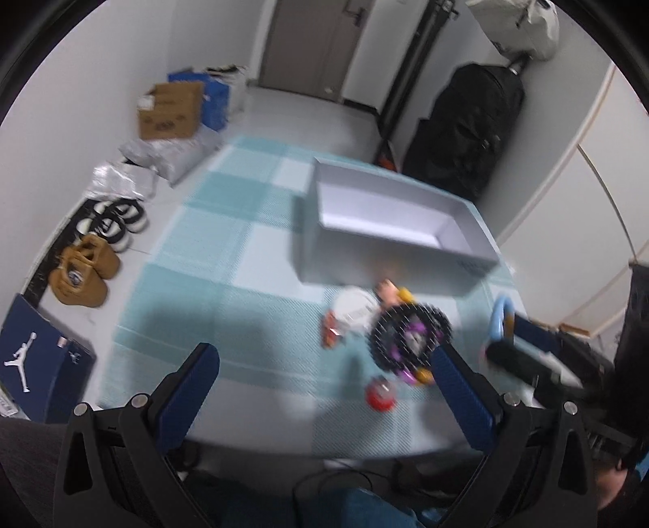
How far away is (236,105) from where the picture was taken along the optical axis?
47.81 inches

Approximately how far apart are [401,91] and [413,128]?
36.11 inches

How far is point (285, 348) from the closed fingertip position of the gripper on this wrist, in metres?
0.047

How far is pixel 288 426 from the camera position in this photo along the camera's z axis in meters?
0.134

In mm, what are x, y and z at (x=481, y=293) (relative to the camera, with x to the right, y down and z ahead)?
(190, 20, 260)

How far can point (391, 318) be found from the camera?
183 millimetres

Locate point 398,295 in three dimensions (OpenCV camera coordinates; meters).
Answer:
(0.060, 0.015, 0.195)

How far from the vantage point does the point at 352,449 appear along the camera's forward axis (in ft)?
0.437

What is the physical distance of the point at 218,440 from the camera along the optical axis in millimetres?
117

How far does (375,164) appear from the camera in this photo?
3.694 ft

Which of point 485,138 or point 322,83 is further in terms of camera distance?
point 322,83

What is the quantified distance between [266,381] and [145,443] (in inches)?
4.37

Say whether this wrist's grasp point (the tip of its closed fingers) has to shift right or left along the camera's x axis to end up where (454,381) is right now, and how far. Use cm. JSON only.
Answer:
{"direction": "right", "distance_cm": 5.2}

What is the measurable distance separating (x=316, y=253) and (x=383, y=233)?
122 mm

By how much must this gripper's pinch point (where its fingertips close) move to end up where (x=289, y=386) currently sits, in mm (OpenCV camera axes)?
(-22, 37, 20)

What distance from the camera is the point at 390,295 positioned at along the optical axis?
0.202 m

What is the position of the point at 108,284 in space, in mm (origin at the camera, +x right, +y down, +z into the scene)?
(-629, 23, 530)

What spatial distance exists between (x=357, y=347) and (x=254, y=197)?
0.606 feet

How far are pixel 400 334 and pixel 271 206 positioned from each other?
0.178 metres

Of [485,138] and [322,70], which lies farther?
[322,70]

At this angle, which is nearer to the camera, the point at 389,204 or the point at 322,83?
the point at 389,204

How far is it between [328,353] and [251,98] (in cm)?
219.9

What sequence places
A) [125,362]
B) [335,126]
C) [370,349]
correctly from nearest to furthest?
[125,362] → [370,349] → [335,126]

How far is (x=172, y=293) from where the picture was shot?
0.164m

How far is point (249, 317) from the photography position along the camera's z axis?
0.173 metres

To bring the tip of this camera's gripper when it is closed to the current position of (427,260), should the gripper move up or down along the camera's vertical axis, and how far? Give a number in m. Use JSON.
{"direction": "up", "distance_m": 0.047}

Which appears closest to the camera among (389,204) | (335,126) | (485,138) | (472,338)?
(472,338)
